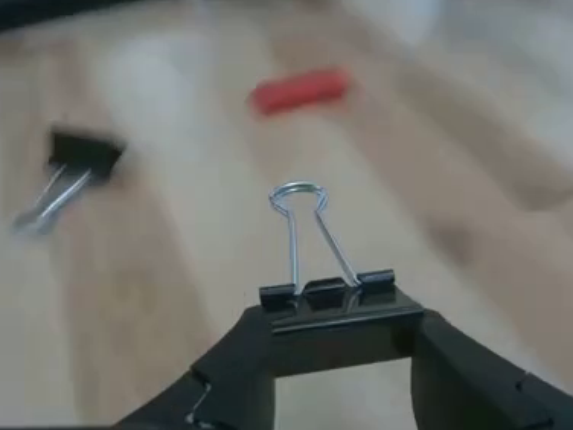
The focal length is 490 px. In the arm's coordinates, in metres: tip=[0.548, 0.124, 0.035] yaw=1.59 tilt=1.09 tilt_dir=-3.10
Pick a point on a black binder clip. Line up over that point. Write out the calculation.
Black binder clip: at (326, 293)
Where the gripper would land: (342, 328)
Gap right in the image ~ -0.003 m
Gap up in the image ~ 0.007 m
Image right, in the arm's axes = (cos(yaw), sin(yaw)) = (cos(1.59), sin(1.59)) = (-0.019, 1.000)
Image up, in the arm's axes = (-sin(yaw), cos(yaw)) = (-1.000, -0.019)
Move = gap right * image right + gap up * image up = -0.003 * (-0.019, 1.000) + 0.007 * (-1.000, -0.019) = (-0.007, -0.003) m
New position = tip + move = (0.548, 0.124) + (-0.007, -0.003) = (0.541, 0.121) m
Distance to move = sqrt((-0.007)**2 + (-0.003)**2) = 0.008 m
Lined up before the move (within 0.02 m)? 0.008 < 0.02, so yes
